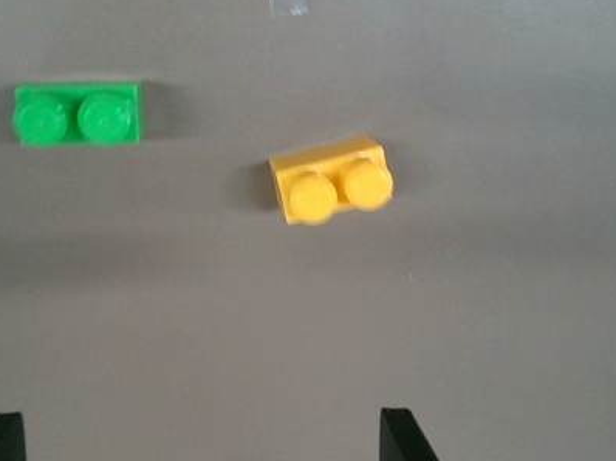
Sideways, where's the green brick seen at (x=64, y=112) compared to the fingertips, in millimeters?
left 81 millimeters
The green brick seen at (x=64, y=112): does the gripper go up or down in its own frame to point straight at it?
up
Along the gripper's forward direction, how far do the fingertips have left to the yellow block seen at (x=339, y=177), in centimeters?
18.0 centimeters
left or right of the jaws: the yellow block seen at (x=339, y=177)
right
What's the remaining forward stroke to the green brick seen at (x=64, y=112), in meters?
0.148 meters
